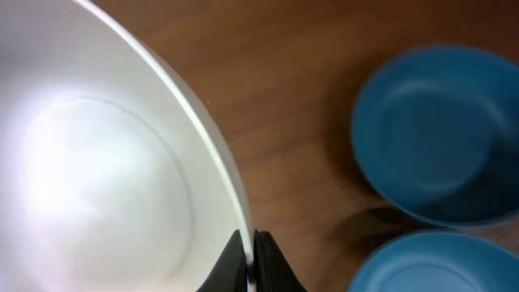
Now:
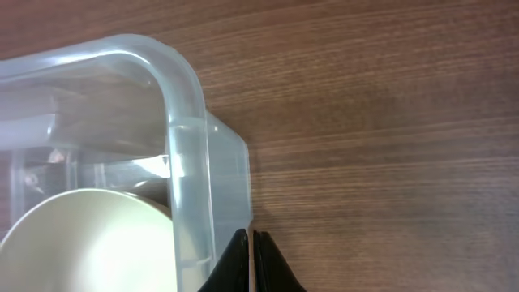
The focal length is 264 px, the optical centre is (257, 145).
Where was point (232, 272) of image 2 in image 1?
on the gripper
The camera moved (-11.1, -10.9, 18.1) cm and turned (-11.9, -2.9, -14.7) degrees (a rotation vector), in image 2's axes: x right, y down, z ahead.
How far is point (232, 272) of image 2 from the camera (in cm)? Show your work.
In image 1: it moves with the camera, so can't triangulate
Depth ≈ 6.2 cm
